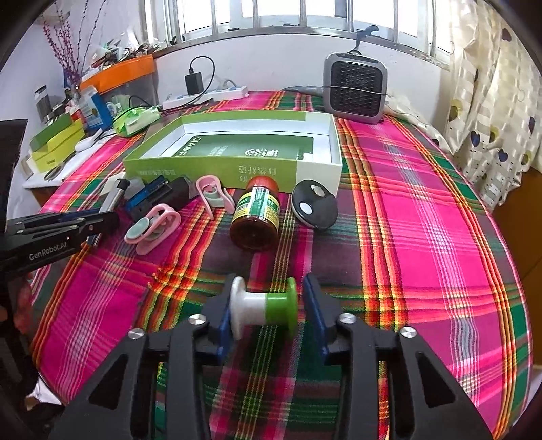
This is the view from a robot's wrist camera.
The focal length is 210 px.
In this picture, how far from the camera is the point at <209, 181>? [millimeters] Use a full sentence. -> From where the picture was taken, the point at <209, 181> is about 186 millimeters away.
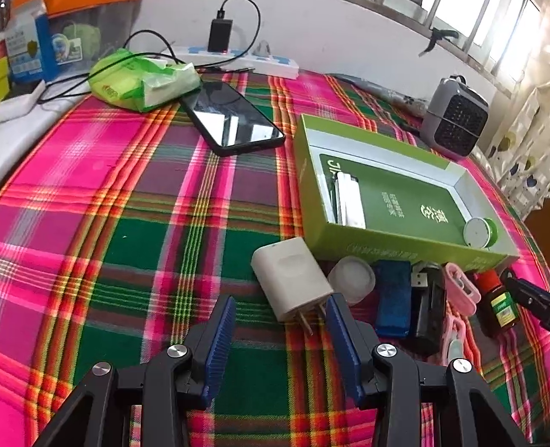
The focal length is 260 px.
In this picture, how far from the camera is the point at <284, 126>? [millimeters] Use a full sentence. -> From where the picture was taken, the point at <284, 126> is about 281 millimeters away.
